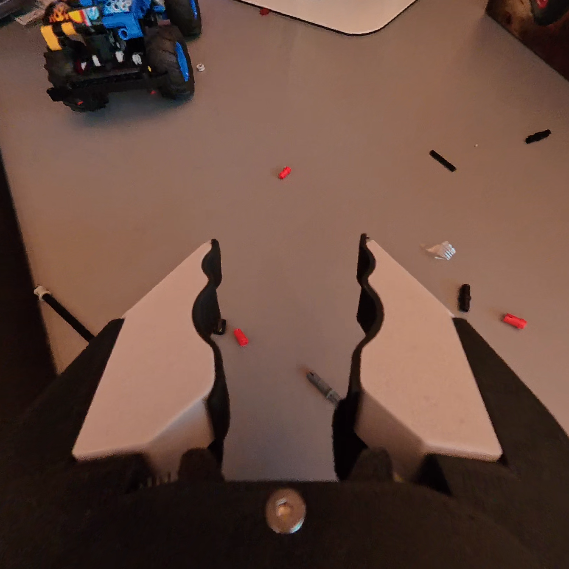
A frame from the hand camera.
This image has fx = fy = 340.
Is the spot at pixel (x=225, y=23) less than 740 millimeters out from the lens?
Yes.

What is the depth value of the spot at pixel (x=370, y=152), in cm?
25.9 centimeters.

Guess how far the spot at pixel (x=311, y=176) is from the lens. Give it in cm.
25.5 centimeters.

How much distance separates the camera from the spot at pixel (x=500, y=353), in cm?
17.9 centimeters.

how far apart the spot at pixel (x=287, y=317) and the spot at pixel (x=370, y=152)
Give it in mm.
148 millimeters.

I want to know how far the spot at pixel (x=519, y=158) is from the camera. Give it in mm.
237 millimeters.

